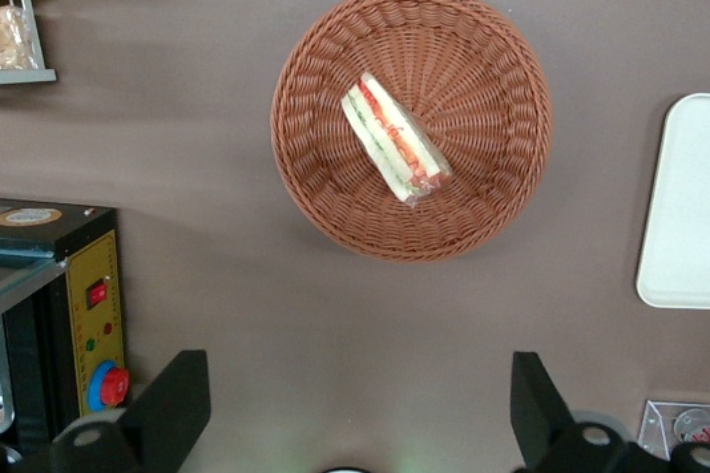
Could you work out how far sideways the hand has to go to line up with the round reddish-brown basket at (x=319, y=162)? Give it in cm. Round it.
left: 8 cm

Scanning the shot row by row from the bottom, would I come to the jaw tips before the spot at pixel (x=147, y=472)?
no

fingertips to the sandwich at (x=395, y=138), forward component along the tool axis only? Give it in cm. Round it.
35 cm

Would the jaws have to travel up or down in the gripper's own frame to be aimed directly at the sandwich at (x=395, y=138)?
up

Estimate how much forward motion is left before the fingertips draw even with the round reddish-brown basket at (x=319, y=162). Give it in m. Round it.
0.43 m

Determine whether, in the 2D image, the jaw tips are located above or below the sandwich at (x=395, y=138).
below

